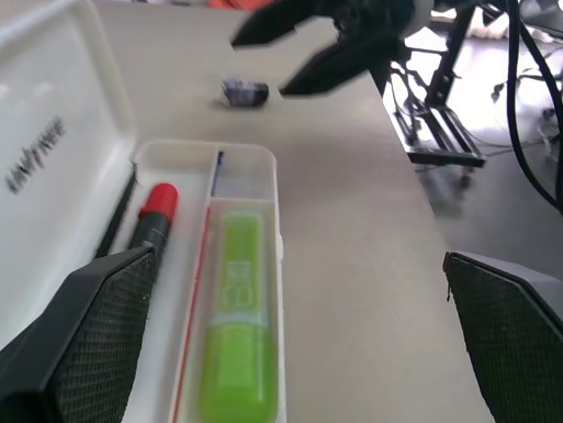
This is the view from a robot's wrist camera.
point <390, 342> depth estimate	19 centimetres
point <350, 204> z-depth	27 centimetres
distance camera to point <383, 247>	24 centimetres
dist point <383, 247> to point <183, 402>	14 centimetres
point <390, 342> distance from point <415, 184>	14 centimetres
distance camera to point <183, 402>	16 centimetres
est. distance point <293, 302> to point <350, 204>	9 centimetres
front-most of point <415, 184>, point <238, 282>	Point <238, 282>
